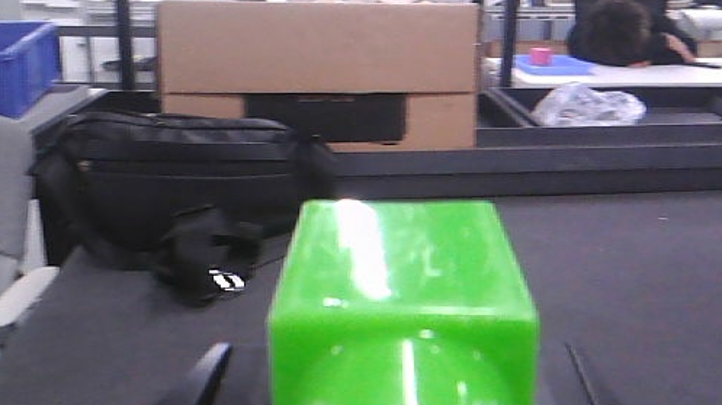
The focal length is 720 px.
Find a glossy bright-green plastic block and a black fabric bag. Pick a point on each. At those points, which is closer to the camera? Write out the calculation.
Glossy bright-green plastic block: pixel (404, 318), depth ≈ 8.8 cm
Black fabric bag: pixel (172, 195), depth ≈ 85.9 cm
Comparison: 8.8 < 85.9
Closer to the camera: glossy bright-green plastic block
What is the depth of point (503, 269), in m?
0.097
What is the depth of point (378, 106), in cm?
104.0
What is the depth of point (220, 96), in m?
1.005
